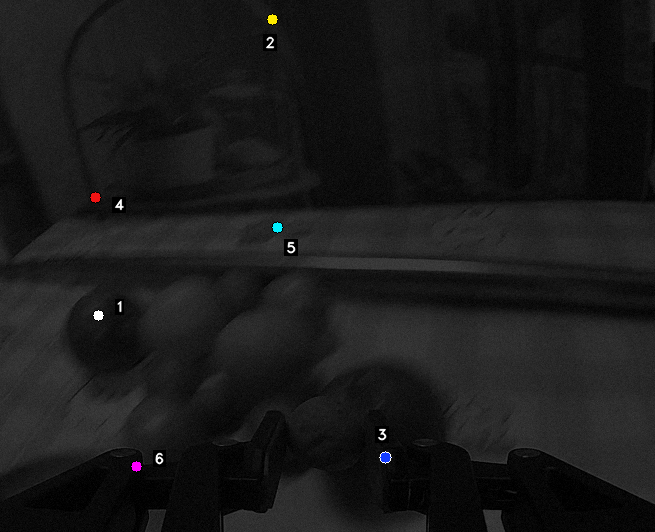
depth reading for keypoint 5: 19.1 inches.
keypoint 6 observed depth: 3.3 inches.
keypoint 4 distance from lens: 31.1 inches.
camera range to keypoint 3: 3.9 inches.
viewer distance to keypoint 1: 11.7 inches.
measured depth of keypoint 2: 22.9 inches.
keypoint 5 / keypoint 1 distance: 8.9 inches.
